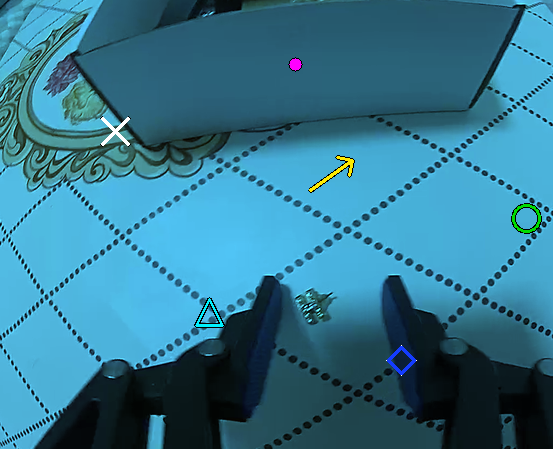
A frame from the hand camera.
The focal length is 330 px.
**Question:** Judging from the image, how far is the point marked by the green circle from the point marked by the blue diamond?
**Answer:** about 99 mm

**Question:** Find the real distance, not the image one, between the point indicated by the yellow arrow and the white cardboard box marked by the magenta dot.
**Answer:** about 52 mm

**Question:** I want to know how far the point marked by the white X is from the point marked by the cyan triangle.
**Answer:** about 118 mm

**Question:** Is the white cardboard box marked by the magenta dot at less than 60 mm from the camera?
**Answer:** no

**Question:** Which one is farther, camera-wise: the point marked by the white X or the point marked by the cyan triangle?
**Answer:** the point marked by the white X

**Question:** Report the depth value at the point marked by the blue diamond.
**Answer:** about 86 mm

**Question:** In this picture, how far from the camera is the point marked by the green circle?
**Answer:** about 124 mm

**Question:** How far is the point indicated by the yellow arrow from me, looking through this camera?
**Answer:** about 146 mm

